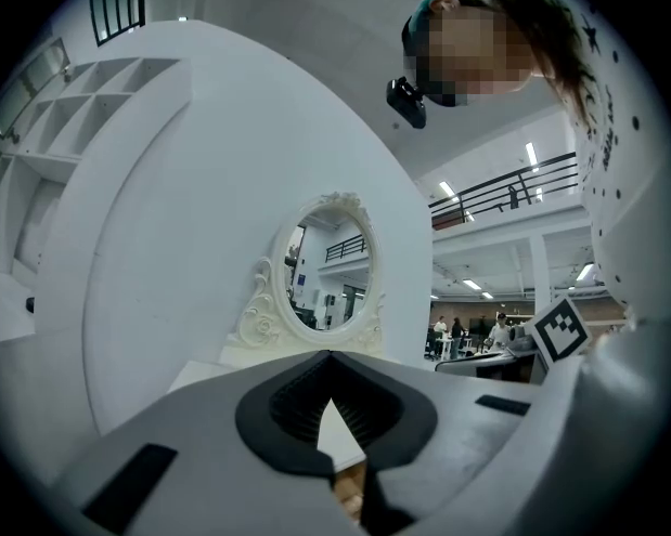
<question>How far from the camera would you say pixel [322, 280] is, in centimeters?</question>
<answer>Approx. 70.8 cm</answer>
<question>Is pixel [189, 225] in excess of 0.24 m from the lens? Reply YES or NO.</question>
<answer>YES</answer>
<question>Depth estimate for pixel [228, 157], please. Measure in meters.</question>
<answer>Approx. 0.549 m</answer>
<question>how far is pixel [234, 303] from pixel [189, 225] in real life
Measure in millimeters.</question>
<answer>Approx. 337 mm</answer>
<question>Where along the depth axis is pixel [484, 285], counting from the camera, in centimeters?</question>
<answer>Approx. 443.2 cm</answer>
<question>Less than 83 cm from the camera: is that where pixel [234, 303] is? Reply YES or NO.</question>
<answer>YES</answer>
